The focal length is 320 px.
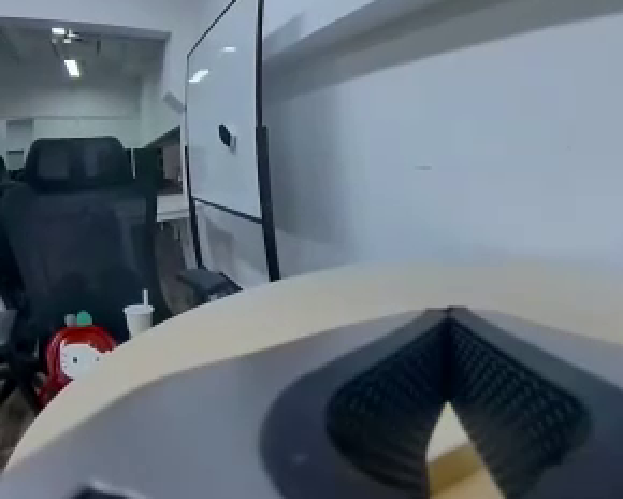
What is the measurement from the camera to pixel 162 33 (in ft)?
7.837

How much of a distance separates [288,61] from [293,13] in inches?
10.82

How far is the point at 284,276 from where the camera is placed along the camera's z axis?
1922 millimetres

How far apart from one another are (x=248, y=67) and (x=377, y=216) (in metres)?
0.707

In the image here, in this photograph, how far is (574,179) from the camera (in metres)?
0.536

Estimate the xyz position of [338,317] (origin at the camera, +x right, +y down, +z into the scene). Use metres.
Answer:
(0.046, 0.124, 0.620)

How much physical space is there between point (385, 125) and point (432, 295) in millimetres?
630

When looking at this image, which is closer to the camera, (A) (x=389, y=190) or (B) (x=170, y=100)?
(A) (x=389, y=190)

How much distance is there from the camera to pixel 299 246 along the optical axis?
1.683 m

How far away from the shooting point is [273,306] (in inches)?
27.49

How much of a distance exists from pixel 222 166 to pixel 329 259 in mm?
614

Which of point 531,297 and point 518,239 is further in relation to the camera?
point 518,239

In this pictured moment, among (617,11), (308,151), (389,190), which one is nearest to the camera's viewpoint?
(617,11)

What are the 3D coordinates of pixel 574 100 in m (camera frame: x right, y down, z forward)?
(0.548, -0.301, 0.479)

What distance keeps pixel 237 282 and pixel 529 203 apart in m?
2.217

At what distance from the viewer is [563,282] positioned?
0.523m

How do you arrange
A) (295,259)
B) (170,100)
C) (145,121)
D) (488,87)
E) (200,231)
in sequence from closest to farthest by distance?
(488,87) → (295,259) → (200,231) → (170,100) → (145,121)

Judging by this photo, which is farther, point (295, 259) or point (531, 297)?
point (295, 259)

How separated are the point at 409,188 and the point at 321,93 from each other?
614mm

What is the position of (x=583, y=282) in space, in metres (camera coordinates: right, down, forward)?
(0.511, 0.101, 0.499)

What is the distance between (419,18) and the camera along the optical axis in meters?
0.766

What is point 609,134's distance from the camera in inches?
17.31

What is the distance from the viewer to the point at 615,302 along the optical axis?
1.343ft
